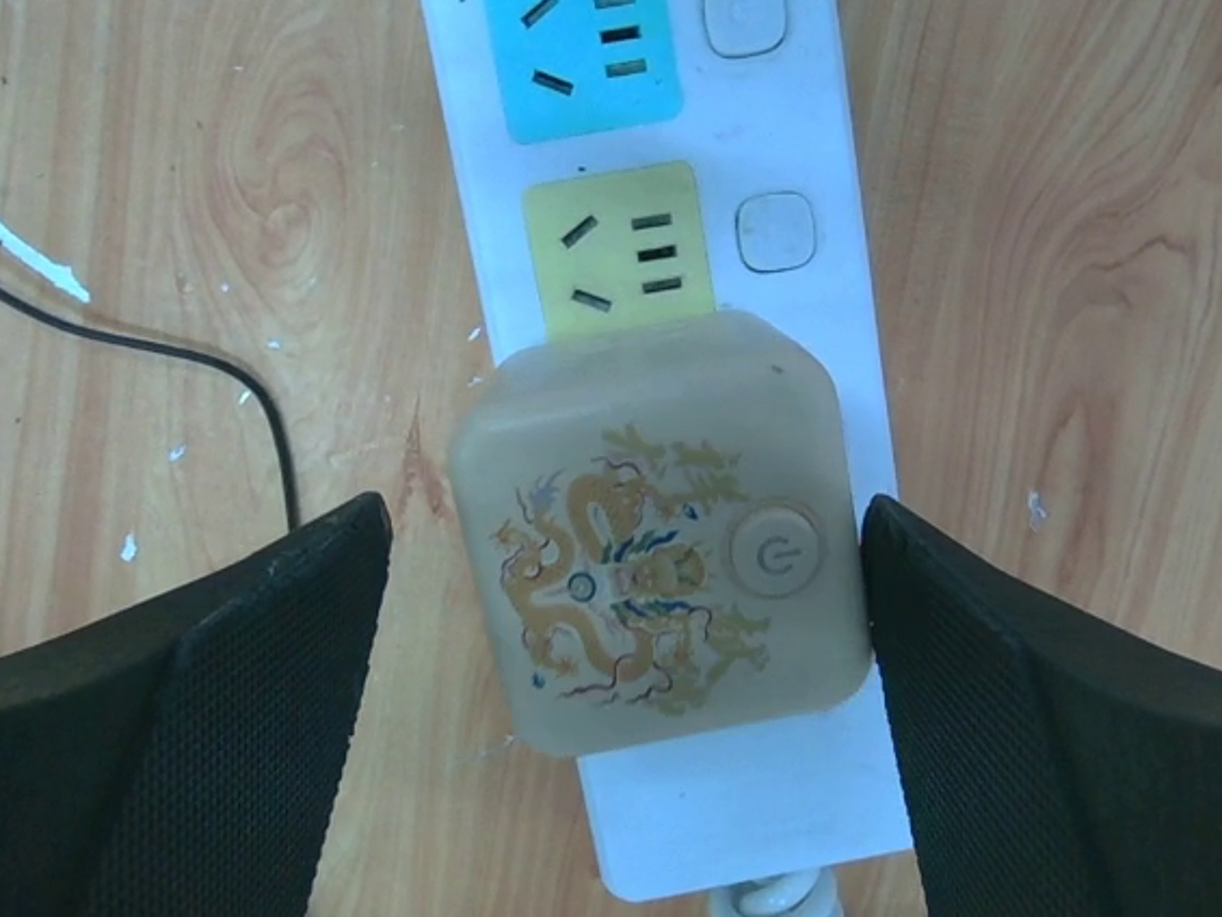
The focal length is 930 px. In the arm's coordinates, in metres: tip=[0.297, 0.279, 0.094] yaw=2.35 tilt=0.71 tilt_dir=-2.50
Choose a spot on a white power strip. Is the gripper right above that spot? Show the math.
White power strip: pixel (727, 807)
Spot straight below the gripper: (623, 515)
Gap right in the image ≈ 0.027 m
Gap up in the image ≈ -0.081 m
Image right, in the arm's axes = (cos(yaw), sin(yaw)) = (cos(2.35), sin(2.35)) = (-0.703, 0.711)
Image up, in the arm's axes = (-sin(yaw), cos(yaw)) = (-0.711, -0.703)
Move = gap right × image right + gap up × image up = 0.027 × (-0.703, 0.711) + (-0.081) × (-0.711, -0.703) = (0.039, 0.076) m
Goal = tip + move = (0.297, 0.279) + (0.039, 0.076) = (0.336, 0.355) m
Distance to move = √(0.039² + 0.076²) = 0.085 m
Lined up (within 0.02 m)? 0.085 ≥ 0.02, so no
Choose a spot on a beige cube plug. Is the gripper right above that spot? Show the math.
Beige cube plug: pixel (652, 494)
Spot straight below the gripper: (623, 515)
Gap right in the image ≈ 0.003 m
Gap up in the image ≈ 0.008 m
Image right, in the arm's axes = (cos(yaw), sin(yaw)) = (cos(2.35), sin(2.35)) = (-0.703, 0.711)
Image up, in the arm's axes = (-sin(yaw), cos(yaw)) = (-0.711, -0.703)
Move = gap right × image right + gap up × image up = 0.003 × (-0.703, 0.711) + 0.008 × (-0.711, -0.703) = (-0.008, -0.003) m
Goal = tip + move = (0.297, 0.279) + (-0.008, -0.003) = (0.289, 0.276) m
Distance to move = √((-0.008)² + (-0.003)²) = 0.009 m
Lined up (within 0.02 m)? 0.009 < 0.02, so yes
